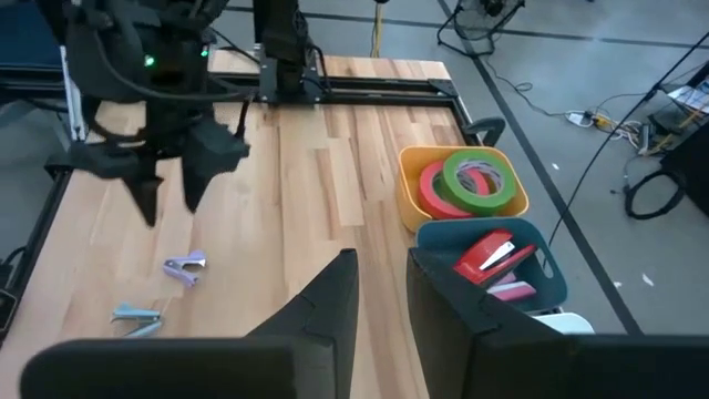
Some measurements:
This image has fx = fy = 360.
Input: What's the z-distance of the surface at (160, 164) from the camera? Answer in a sentence.
Output: The z-distance from the camera to the surface at (160, 164) is 0.616 metres.
Input: depth from camera for the surface at (496, 253)
Tell me briefly.
Output: The depth of the surface at (496, 253) is 0.526 metres.
Input: Next: the surface at (119, 218) or the surface at (675, 26), which is closer to the camera? Answer in a sentence.
Output: Comparing the surface at (119, 218) and the surface at (675, 26), the smaller distance from the camera belongs to the surface at (119, 218).
Input: What's the z-distance of the surface at (692, 294) from the camera? Answer in a sentence.
Output: By my estimate, the surface at (692, 294) is 1.654 metres from the camera.
Input: The surface at (164, 264): less than 0.3 metres from camera? True or false?
Output: False.
Input: Quick one: depth of the surface at (459, 65)? Answer in a sentence.
Output: The camera is separated from the surface at (459, 65) by 2.573 metres.
Input: The surface at (675, 26) to the surface at (160, 164), how far? Answer in a sentence.
Output: The distance from the surface at (675, 26) to the surface at (160, 164) is 4.893 metres.
